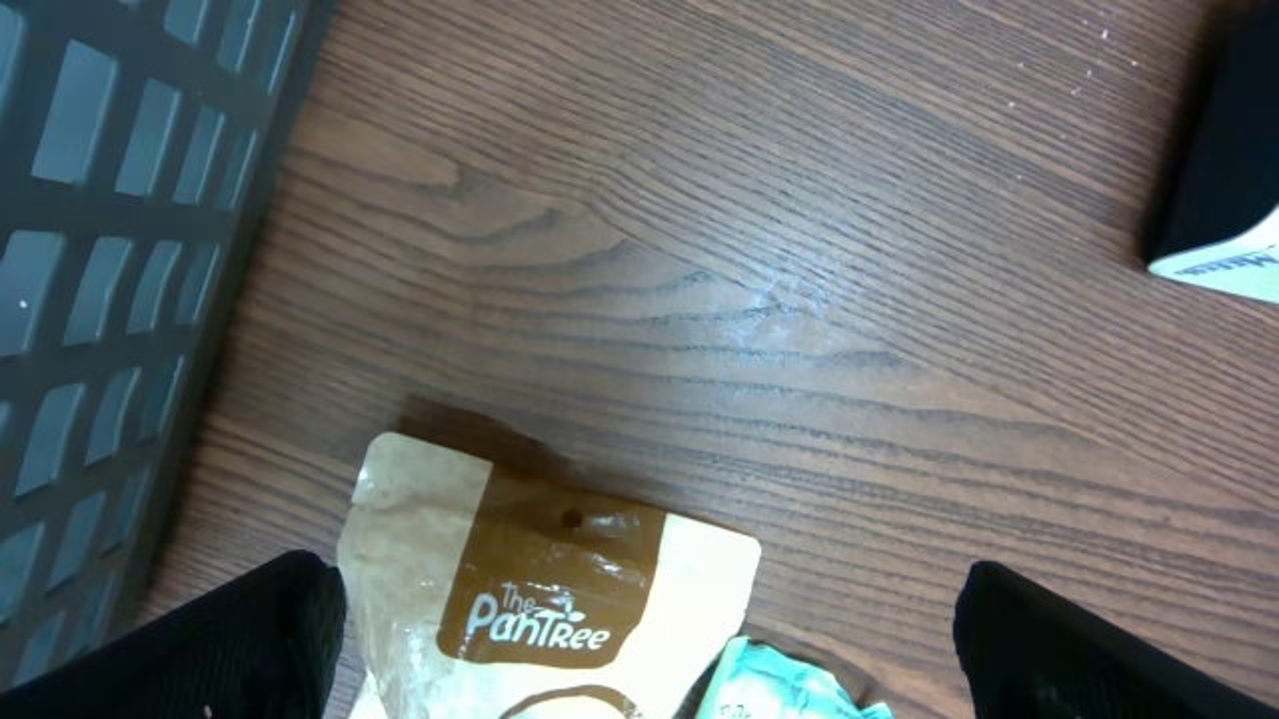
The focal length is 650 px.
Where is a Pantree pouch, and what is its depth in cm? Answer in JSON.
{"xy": [548, 598], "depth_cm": 22.8}
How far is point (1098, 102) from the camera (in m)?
0.26
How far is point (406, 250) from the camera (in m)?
0.24
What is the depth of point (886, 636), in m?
0.27
